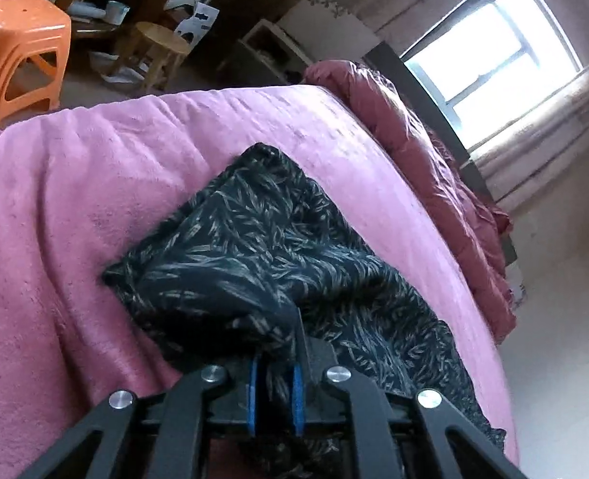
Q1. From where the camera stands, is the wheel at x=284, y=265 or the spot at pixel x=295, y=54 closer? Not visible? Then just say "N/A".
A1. N/A

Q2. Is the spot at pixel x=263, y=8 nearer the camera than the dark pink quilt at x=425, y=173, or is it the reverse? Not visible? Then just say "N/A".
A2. The closer one is the dark pink quilt at x=425, y=173.

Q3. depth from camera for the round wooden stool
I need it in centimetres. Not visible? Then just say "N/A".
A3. Roughly 73.6 cm.

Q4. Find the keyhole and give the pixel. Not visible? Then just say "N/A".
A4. N/A

